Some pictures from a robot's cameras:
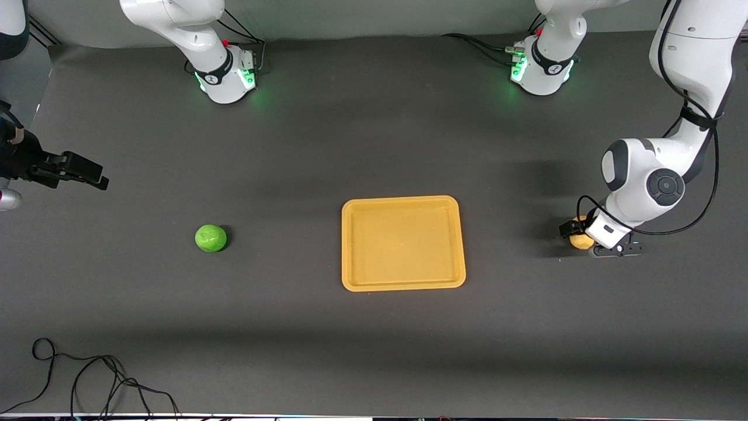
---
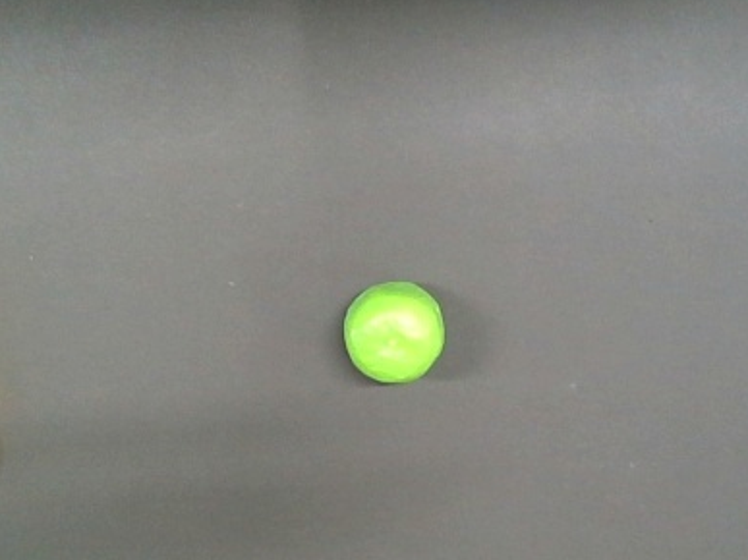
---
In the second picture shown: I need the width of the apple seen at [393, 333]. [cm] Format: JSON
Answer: {"result_cm": 7.7}
